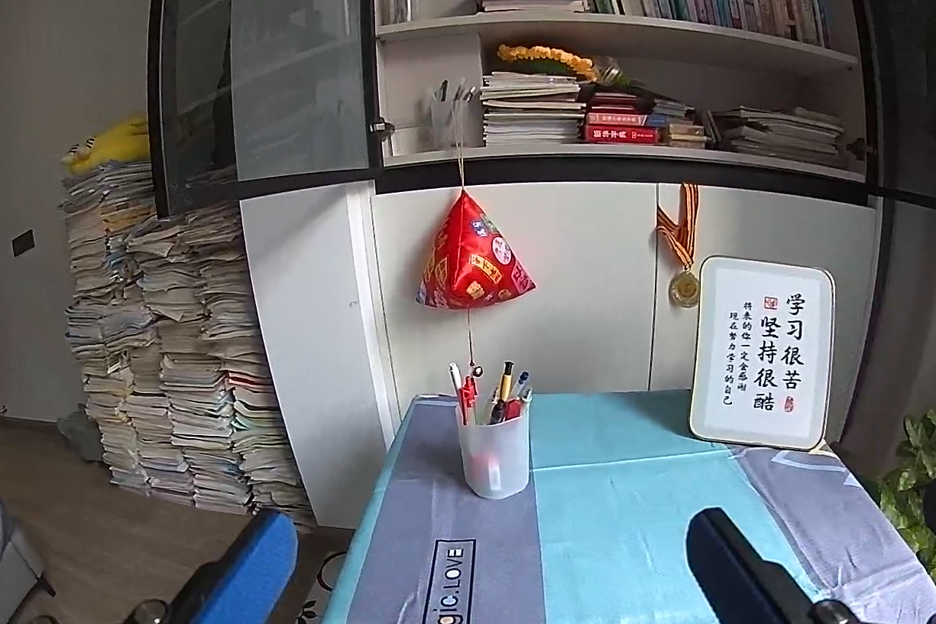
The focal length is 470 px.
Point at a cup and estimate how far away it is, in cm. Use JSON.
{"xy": [493, 450], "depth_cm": 47.1}
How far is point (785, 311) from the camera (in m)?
0.525
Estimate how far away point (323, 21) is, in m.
0.549
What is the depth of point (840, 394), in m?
0.896
